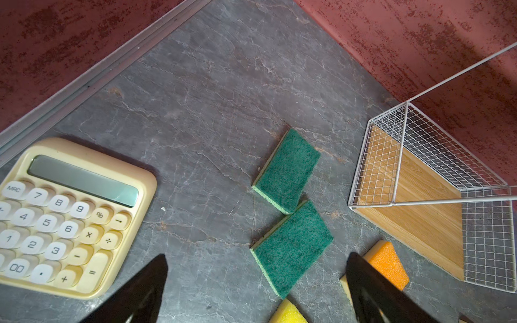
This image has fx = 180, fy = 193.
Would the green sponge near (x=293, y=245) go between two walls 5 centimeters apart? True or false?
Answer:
False.
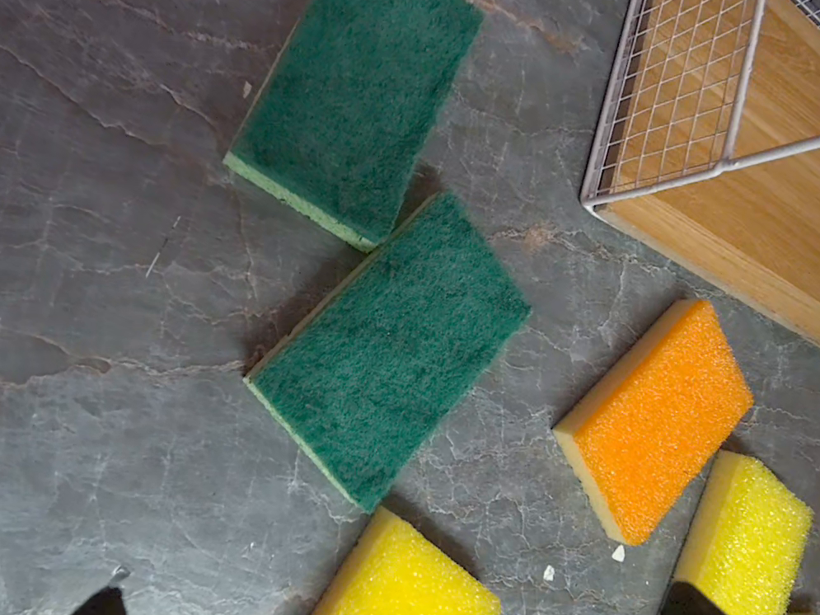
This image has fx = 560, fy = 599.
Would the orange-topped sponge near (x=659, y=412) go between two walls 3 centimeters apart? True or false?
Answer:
False.
